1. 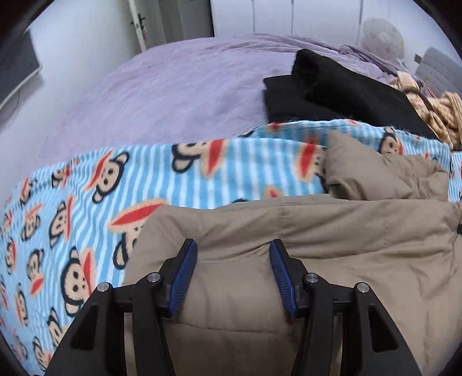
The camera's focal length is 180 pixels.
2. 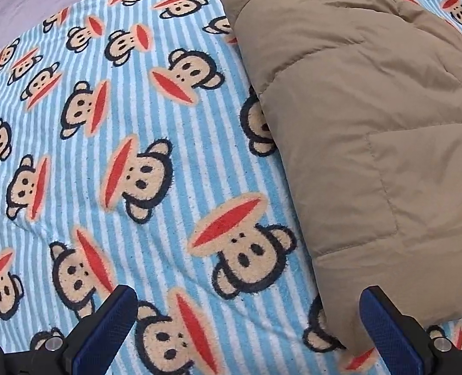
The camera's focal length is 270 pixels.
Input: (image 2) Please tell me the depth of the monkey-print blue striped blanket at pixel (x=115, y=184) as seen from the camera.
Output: Estimated at 23.6 centimetres.
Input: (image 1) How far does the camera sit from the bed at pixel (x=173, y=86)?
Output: Close to 36.7 centimetres.
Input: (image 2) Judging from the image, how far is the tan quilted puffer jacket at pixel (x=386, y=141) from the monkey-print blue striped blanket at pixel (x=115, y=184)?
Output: ~22.6 centimetres
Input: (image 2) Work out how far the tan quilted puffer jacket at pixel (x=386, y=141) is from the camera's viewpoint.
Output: Close to 13.7 centimetres.
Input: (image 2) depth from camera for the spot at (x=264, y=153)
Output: 24.2 centimetres or so.
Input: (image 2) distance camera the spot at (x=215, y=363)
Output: Around 18.0 centimetres.
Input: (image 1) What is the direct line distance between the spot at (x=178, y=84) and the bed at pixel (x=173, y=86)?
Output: That's roughly 1.6 centimetres.
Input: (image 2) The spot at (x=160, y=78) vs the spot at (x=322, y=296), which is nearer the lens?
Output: The spot at (x=322, y=296) is nearer.
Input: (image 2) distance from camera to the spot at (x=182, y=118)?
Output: I'd estimate 25.8 centimetres.
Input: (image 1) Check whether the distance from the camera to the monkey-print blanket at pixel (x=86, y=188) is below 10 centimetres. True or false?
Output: false
